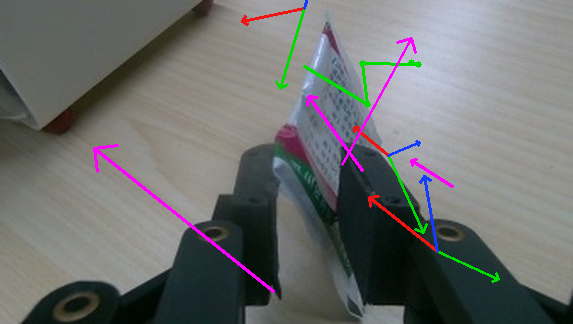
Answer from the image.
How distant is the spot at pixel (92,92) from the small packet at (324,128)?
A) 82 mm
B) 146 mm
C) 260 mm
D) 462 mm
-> B
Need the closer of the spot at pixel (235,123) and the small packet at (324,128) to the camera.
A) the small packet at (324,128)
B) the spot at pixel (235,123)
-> A
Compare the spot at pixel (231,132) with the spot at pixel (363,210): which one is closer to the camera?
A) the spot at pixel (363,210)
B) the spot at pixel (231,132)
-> A
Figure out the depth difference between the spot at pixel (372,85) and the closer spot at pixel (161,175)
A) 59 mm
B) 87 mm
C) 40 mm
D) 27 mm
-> C
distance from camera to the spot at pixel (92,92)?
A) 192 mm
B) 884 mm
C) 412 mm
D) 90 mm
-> A
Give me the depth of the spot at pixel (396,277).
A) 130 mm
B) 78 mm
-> B
